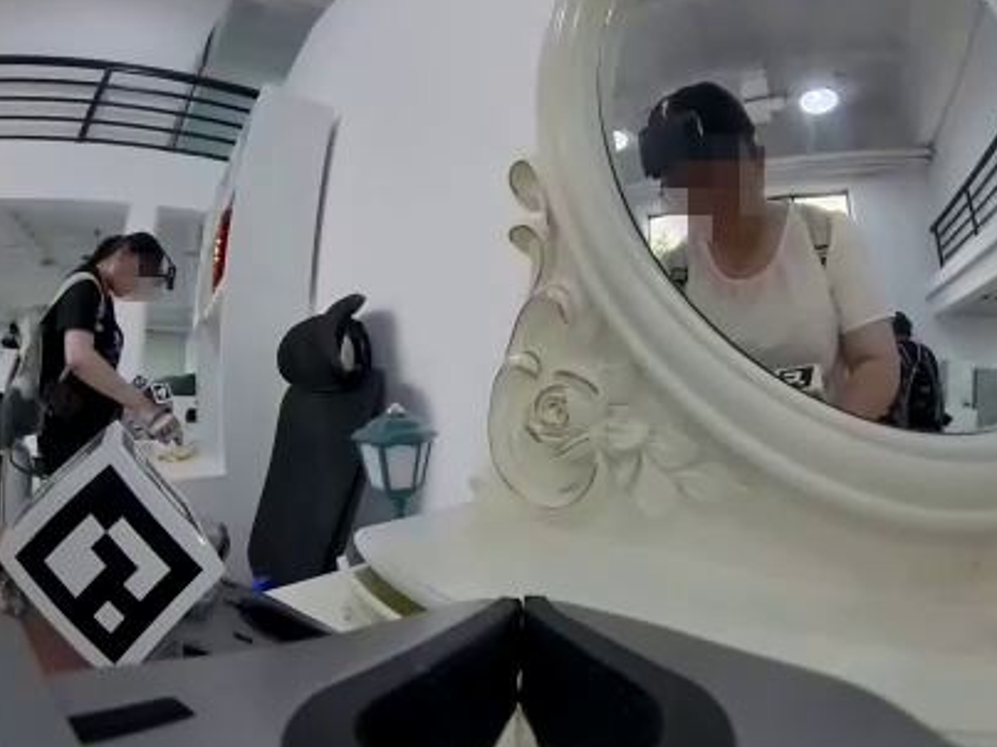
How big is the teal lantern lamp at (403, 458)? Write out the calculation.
True size ≈ 7.5 cm
Edge pixels: (372, 421), (424, 482)
Apparent size = √((424 - 372)² + (482 - 421)²) = 80 px
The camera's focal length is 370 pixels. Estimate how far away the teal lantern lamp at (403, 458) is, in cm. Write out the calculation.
Distance = focal length · true size / apparent size = 370 · 7.5 / 80 = 34.7 cm
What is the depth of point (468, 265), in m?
0.495
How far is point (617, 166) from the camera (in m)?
0.267
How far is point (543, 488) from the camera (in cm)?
31.0
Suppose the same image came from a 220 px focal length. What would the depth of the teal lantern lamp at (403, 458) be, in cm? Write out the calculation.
Distance = focal length · true size / apparent size = 220 · 7.5 / 80 = 20.6 cm
